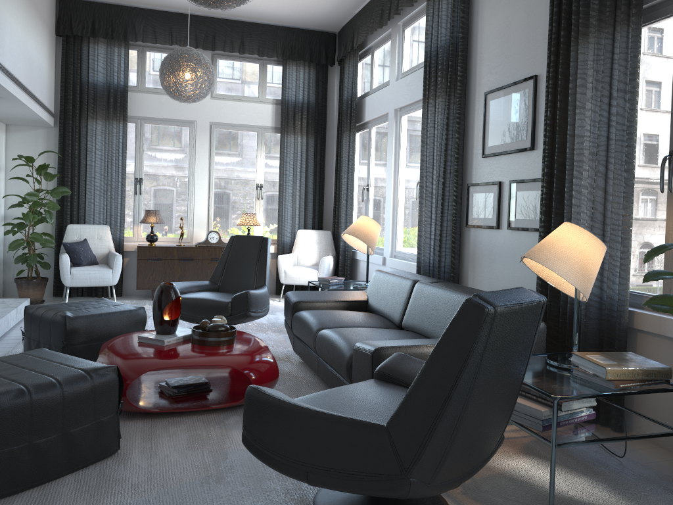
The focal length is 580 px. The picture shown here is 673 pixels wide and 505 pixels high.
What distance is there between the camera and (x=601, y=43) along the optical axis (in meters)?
2.94

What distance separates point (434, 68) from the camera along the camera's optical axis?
186 inches

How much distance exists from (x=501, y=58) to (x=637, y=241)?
169 cm

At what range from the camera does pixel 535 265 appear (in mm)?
2650

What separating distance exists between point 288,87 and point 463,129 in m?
3.31

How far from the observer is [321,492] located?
6.85 ft

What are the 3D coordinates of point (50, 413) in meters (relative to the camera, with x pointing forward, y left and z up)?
(2.14, 1.05, -0.68)

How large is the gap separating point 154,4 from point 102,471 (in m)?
5.62

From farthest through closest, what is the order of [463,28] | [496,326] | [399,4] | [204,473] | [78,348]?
1. [399,4]
2. [463,28]
3. [78,348]
4. [204,473]
5. [496,326]

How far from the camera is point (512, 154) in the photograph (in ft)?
12.6

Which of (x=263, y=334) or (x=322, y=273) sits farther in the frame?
(x=322, y=273)

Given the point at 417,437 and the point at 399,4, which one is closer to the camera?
the point at 417,437

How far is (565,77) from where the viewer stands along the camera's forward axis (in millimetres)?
3221

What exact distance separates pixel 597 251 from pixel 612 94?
95cm

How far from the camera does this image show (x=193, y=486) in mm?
2141

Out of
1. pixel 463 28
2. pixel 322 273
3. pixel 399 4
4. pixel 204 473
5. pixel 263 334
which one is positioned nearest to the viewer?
pixel 204 473

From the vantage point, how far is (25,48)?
5.00m

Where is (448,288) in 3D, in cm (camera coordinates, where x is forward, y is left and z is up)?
(331, -64, -34)

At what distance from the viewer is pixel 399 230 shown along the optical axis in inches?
226

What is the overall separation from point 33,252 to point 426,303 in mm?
4596

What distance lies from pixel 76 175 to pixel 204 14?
2366 mm

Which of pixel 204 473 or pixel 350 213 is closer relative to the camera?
pixel 204 473

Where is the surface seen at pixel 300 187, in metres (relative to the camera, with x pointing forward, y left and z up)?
(7.25, 0.45, 0.51)
